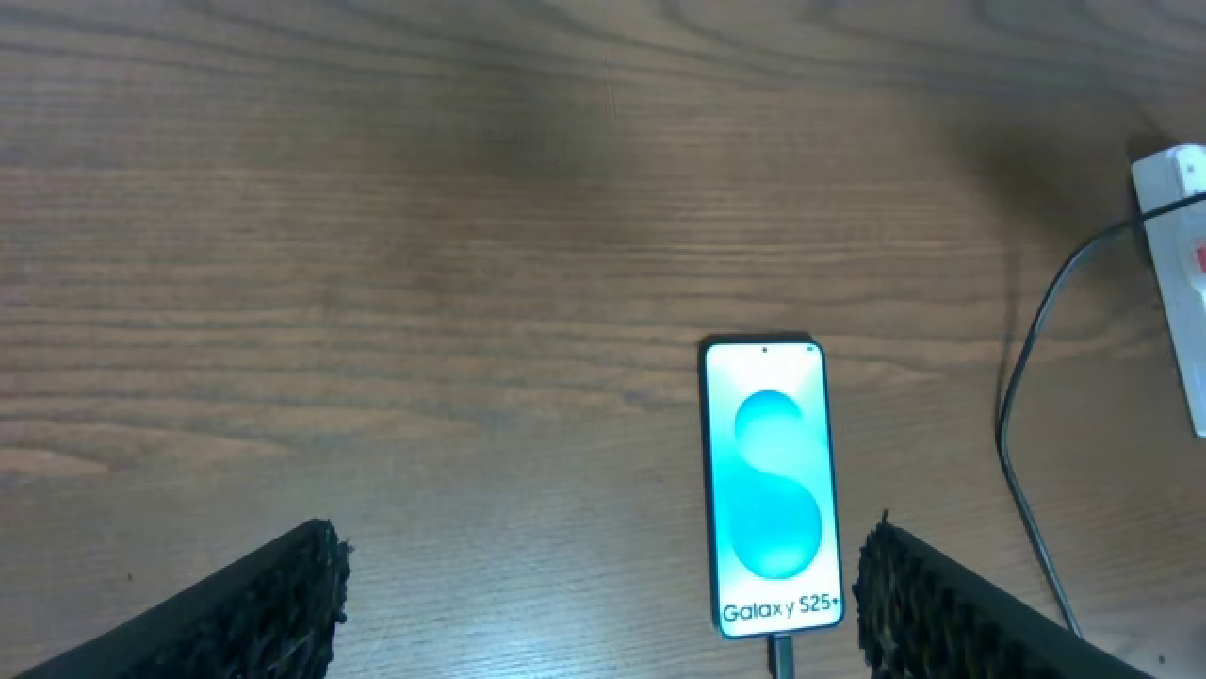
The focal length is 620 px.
Input: how far is it the phone @ (x=764, y=393) to the small elongated white power strip @ (x=1171, y=172)
Output: 35 cm
Input: Compute the real length of the phone.
Output: 16 cm
Input: Which has more distance from the camera: the phone or the small elongated white power strip?
Output: the small elongated white power strip
